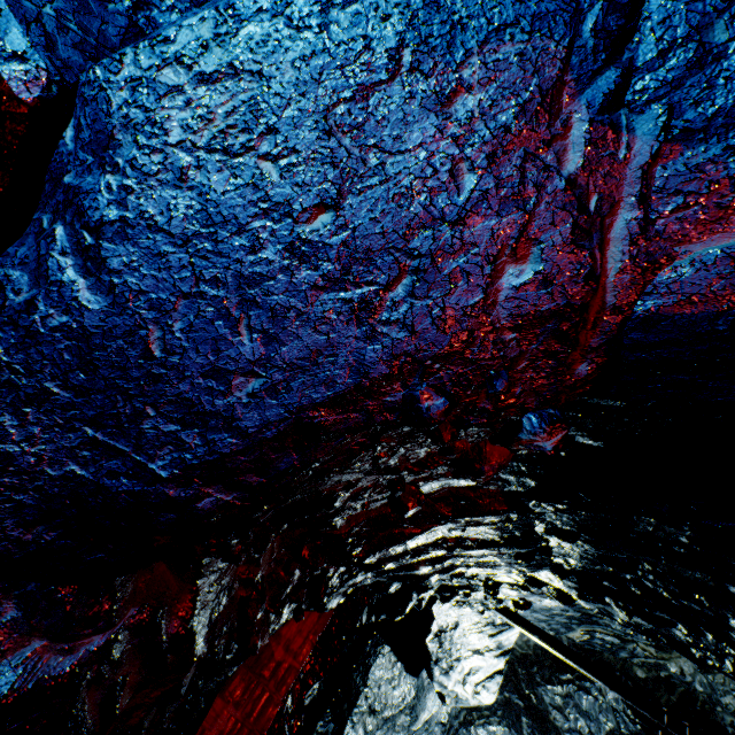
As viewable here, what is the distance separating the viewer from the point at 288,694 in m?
4.16

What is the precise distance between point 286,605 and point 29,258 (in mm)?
3050

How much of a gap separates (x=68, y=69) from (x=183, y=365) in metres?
1.38

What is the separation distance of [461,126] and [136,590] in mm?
2863

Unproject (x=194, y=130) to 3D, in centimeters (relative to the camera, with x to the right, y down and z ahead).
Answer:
(-60, -82, 127)

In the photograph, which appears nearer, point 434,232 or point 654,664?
point 434,232

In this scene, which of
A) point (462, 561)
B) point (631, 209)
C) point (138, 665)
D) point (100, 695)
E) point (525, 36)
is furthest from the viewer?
point (462, 561)

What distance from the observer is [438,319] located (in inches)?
56.1

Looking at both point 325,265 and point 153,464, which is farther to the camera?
point 153,464

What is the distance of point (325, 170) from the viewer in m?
1.31

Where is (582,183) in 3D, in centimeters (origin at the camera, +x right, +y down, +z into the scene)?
(78, -67, 134)

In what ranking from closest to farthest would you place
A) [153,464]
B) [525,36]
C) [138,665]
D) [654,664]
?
[525,36] → [153,464] → [138,665] → [654,664]

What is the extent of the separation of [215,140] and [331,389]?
0.99 metres

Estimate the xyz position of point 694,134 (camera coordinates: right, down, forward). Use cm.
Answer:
(114, -81, 128)

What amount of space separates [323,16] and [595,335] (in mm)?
1527

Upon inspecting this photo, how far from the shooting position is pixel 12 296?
149 cm

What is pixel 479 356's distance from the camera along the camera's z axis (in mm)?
1491

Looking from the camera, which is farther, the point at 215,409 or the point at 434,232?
the point at 215,409

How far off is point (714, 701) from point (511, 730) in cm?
553

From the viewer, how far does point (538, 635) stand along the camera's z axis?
691cm

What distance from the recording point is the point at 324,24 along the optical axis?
118cm

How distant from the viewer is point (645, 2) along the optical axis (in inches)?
48.1

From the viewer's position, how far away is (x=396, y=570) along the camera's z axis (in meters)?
3.91
